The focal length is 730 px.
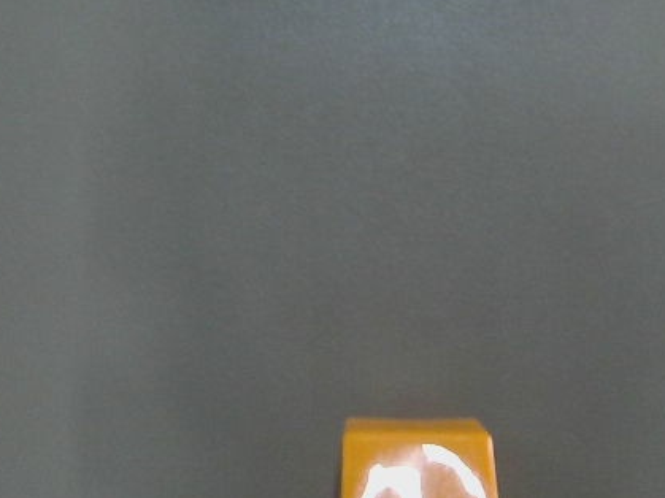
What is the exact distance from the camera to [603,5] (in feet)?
0.61

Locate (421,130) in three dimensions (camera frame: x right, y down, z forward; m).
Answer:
(0.023, -0.030, 0.185)

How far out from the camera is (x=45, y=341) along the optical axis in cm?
18.7

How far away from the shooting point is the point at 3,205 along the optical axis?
0.624ft

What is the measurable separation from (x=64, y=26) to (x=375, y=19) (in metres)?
0.08

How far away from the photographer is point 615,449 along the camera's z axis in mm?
178

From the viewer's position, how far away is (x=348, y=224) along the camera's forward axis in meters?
0.18

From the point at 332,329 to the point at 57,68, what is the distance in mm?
98

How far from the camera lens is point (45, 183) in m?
0.19

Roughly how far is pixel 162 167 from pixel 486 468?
107 millimetres

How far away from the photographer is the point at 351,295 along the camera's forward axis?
18.4 cm

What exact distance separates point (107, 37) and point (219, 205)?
5.3cm

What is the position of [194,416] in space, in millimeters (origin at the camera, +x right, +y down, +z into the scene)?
(-34, 42, 184)

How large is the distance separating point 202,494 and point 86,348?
46 mm

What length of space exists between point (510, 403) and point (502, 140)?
0.216ft

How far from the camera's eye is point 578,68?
0.18m

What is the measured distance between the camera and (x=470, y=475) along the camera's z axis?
0.488ft

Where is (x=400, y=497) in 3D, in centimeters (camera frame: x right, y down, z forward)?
(1.4, 5.0, 14.7)
